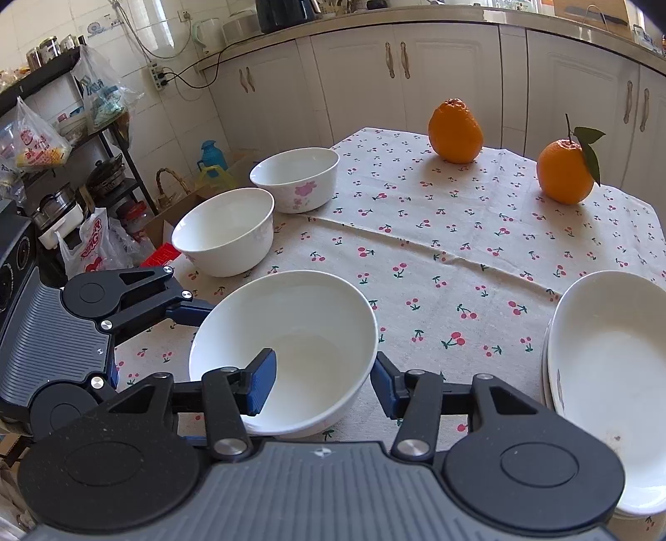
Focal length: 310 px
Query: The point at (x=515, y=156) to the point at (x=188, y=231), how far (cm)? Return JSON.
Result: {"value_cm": 48}
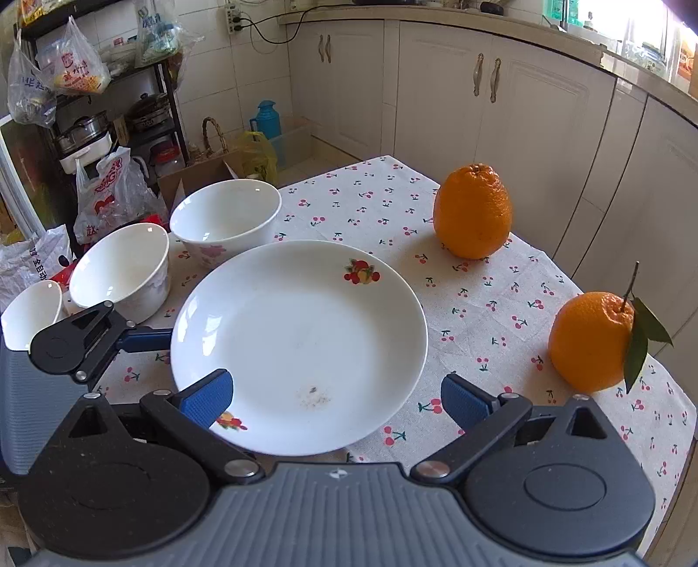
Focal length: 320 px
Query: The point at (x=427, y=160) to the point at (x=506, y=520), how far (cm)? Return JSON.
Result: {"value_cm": 122}
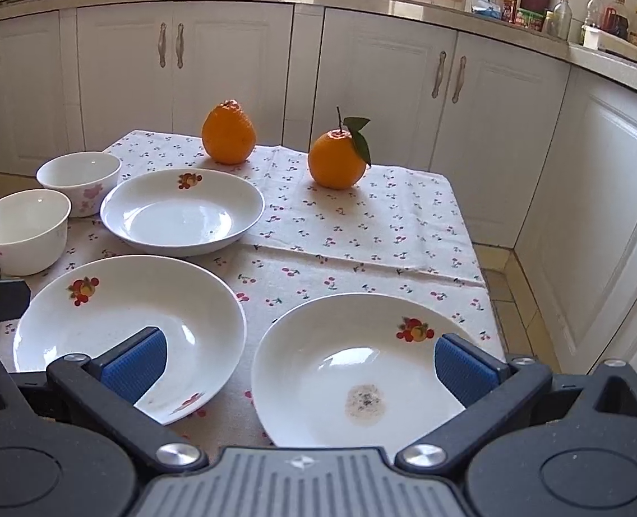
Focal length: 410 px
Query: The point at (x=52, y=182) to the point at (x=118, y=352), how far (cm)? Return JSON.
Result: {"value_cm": 44}
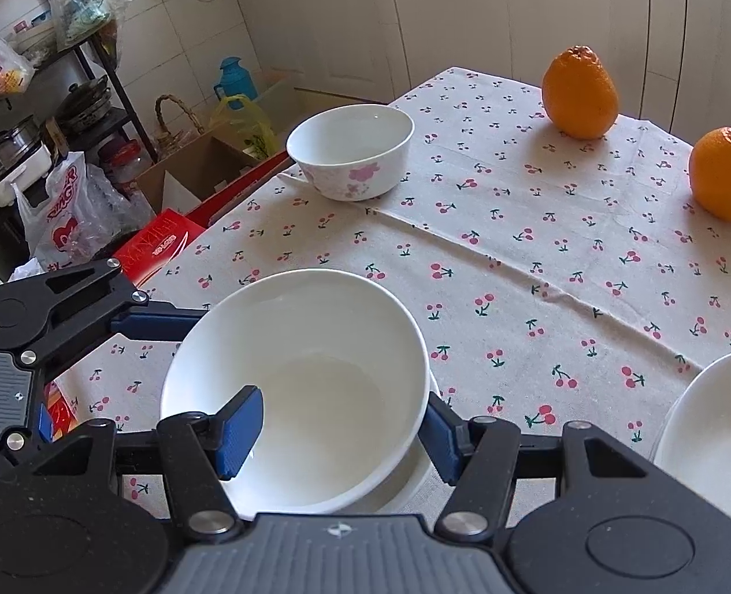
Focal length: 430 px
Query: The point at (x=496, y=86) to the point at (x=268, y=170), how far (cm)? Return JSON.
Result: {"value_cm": 52}
